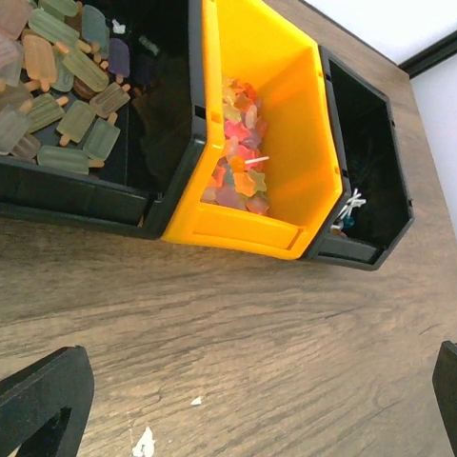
**Sliding the black bin near (359, 109) straight sideways out of the frame, which way is the shorter trip, left or right?
[A] left
[B] right**
B

**With the gripper at the image centre, which of its sides is more likely to bump the black bin near (359, 109), right or left?
[A] left
[B] right**
B

